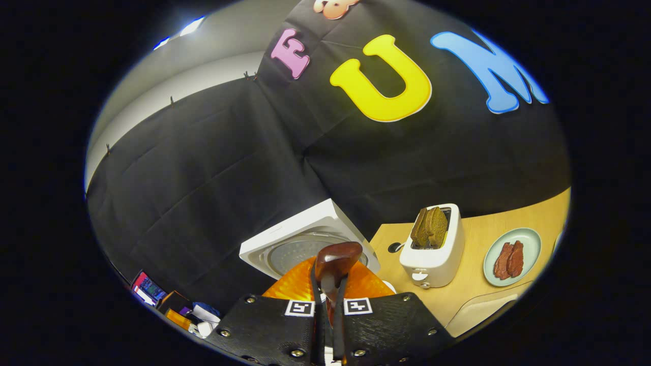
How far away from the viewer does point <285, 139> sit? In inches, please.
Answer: It's 29.2 inches away.
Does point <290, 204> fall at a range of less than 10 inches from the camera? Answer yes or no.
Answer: no
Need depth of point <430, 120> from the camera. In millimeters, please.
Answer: 343 millimeters from the camera.
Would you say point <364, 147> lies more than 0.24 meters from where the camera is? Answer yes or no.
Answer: yes
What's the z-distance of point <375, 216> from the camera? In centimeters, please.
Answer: Maybe 65.5 centimeters.
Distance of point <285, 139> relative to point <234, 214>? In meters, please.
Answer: Somewhere around 0.547 meters.
